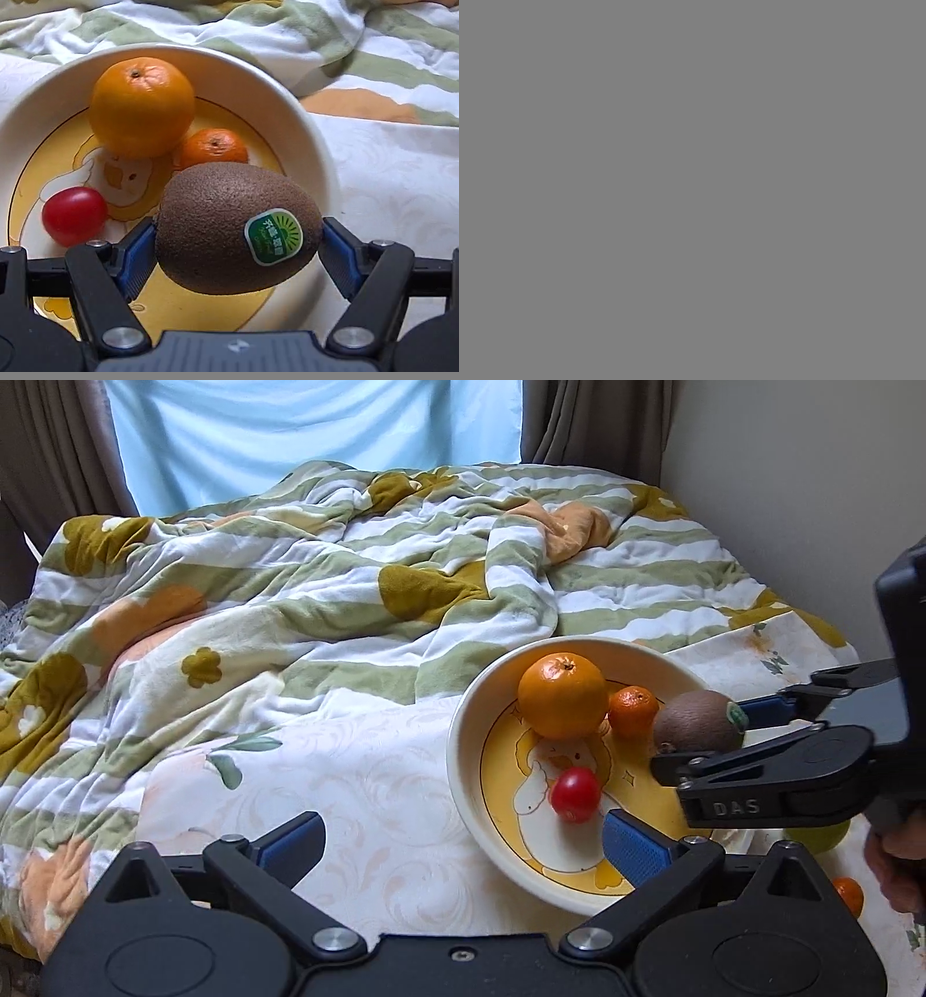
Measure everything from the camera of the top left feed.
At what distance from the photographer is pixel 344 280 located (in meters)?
0.11

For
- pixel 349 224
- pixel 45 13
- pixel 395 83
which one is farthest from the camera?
pixel 45 13

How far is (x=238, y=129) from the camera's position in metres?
0.23

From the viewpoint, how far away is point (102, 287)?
0.257ft

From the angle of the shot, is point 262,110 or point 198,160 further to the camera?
point 262,110

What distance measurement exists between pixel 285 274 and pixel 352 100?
0.35 meters

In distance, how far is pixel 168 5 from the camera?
1.833ft

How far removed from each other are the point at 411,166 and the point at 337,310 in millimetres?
106

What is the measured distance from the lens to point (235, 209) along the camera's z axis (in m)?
0.12

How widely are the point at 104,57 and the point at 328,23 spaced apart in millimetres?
357

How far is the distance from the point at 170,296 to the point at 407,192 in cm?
14.8

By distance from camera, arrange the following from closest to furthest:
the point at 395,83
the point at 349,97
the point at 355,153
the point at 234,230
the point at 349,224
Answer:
the point at 234,230 < the point at 349,224 < the point at 355,153 < the point at 349,97 < the point at 395,83

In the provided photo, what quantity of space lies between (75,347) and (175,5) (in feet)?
1.93

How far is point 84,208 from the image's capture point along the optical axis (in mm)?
187

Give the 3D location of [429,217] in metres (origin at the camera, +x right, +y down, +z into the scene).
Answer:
(0.118, 0.022, 0.212)

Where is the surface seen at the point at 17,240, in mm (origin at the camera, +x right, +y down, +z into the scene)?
(-117, 34, 193)

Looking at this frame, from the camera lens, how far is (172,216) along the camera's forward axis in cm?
12.3

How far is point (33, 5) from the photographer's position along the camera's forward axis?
543 millimetres

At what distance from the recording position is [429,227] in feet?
0.69

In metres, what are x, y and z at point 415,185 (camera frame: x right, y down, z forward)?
(0.114, 0.002, 0.222)

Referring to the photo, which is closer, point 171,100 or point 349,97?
point 171,100

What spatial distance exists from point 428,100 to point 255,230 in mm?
415

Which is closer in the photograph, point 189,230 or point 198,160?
point 189,230
